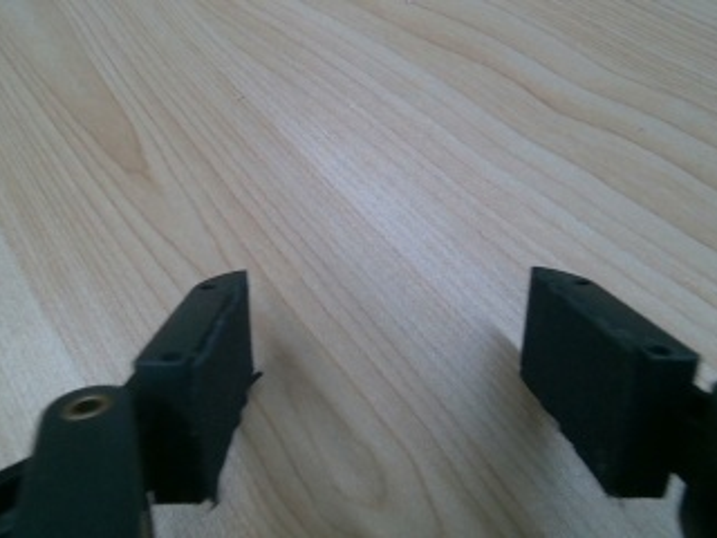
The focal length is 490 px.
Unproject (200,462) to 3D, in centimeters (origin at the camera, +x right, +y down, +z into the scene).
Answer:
(-2.1, 2.6, 6.5)

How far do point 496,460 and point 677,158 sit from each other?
0.102 m

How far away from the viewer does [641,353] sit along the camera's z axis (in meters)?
0.063

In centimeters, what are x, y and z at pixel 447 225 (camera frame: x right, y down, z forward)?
(2.3, -1.2, 12.9)

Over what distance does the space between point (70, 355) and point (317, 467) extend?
6.4cm

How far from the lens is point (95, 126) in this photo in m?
0.149

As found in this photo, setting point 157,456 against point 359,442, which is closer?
point 157,456

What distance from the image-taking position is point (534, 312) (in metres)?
0.087

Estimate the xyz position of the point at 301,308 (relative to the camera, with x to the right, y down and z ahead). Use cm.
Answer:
(-1.4, 0.9, 11.7)

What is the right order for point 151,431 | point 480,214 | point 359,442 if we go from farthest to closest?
point 480,214
point 359,442
point 151,431

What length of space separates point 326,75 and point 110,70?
7.3cm

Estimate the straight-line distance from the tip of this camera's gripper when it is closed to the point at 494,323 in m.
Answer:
0.027

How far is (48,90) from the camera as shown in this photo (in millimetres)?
158

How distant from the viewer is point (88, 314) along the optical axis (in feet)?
0.385

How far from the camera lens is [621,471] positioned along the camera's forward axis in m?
0.067

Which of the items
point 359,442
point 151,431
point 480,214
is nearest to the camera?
point 151,431

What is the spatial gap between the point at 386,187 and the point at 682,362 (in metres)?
0.087

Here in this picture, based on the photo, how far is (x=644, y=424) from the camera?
0.213 feet

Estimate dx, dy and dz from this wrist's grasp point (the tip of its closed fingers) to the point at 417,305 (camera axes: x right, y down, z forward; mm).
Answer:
(8, 2, 5)

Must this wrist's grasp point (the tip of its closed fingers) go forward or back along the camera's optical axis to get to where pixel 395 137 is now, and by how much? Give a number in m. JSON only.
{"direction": "forward", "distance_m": 0.032}

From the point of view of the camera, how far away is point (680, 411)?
64 millimetres

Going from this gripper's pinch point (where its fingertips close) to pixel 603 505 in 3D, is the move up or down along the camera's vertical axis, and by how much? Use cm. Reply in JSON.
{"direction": "down", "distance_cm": 4.0}

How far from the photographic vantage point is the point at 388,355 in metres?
0.111

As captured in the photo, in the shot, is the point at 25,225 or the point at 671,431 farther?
the point at 25,225

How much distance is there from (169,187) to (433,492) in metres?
0.104

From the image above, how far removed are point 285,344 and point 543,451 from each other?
0.060m

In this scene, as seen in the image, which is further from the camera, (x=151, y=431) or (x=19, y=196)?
(x=19, y=196)
